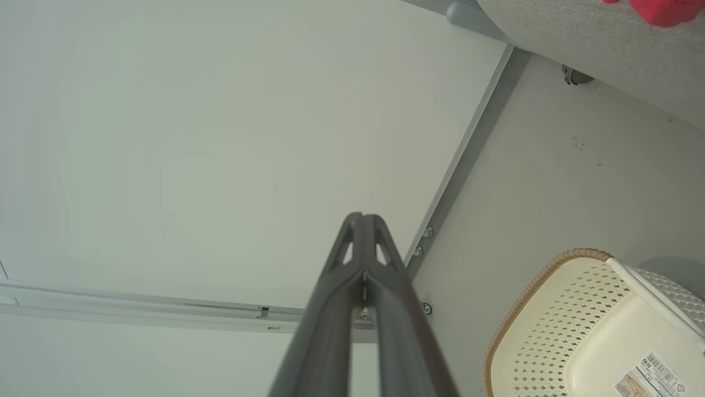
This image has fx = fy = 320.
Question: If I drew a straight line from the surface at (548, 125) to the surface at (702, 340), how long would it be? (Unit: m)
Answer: ~0.534 meters

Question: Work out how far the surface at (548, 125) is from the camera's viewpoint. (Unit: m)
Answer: ~0.690 meters

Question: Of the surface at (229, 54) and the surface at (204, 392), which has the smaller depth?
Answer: the surface at (229, 54)

